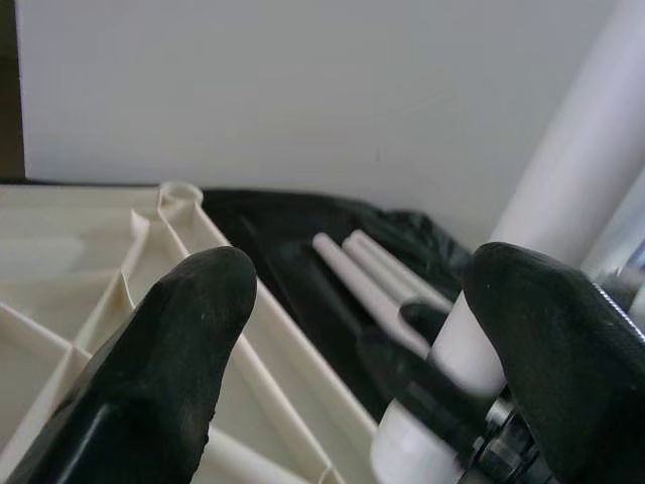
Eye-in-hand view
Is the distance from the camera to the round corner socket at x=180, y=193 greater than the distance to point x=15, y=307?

Yes.

